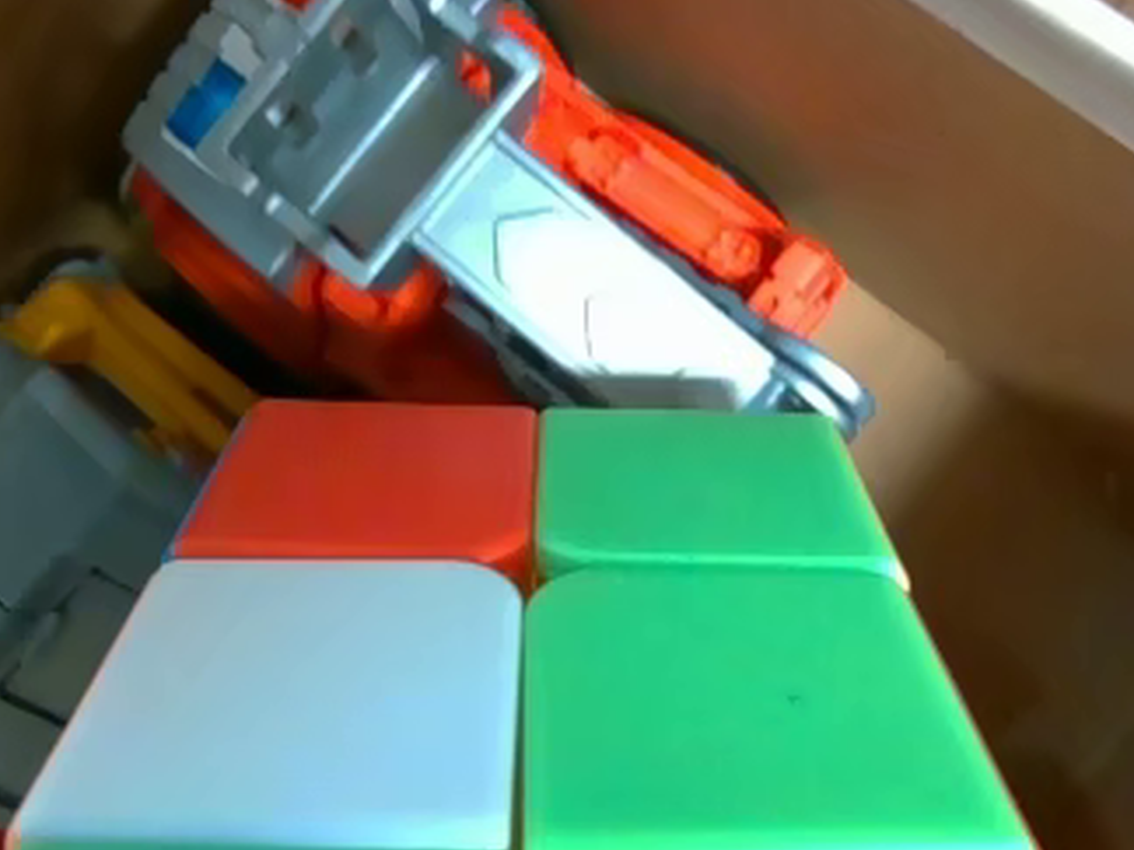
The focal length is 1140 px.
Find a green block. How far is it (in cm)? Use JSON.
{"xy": [673, 487], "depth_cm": 8.5}
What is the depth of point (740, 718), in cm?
6.6
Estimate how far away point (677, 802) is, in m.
0.061
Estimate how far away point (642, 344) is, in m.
0.116
